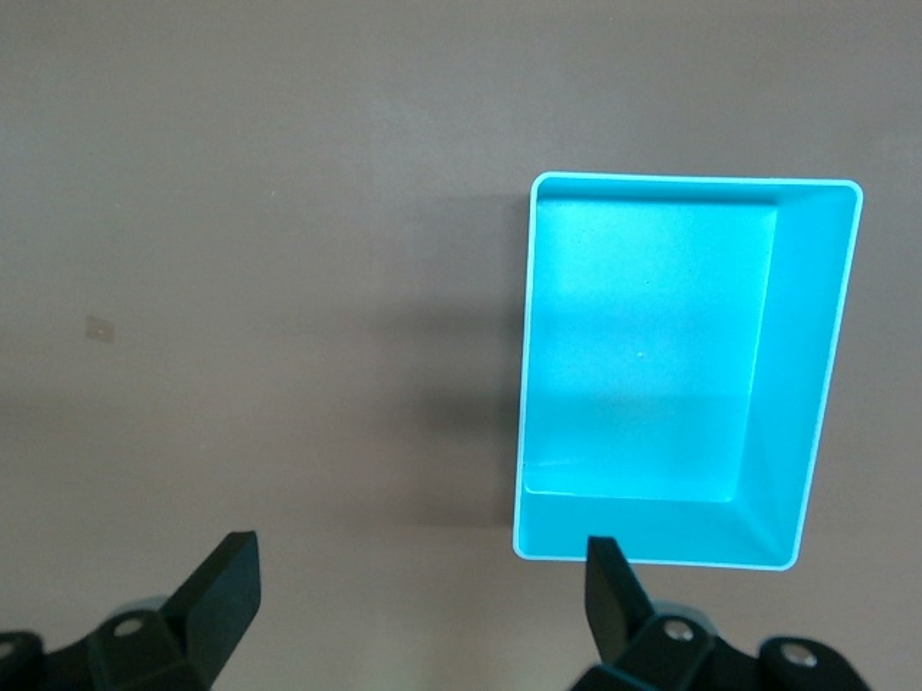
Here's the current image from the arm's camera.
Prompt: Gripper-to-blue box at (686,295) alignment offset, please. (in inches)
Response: 9 inches to the right and 3 inches up.

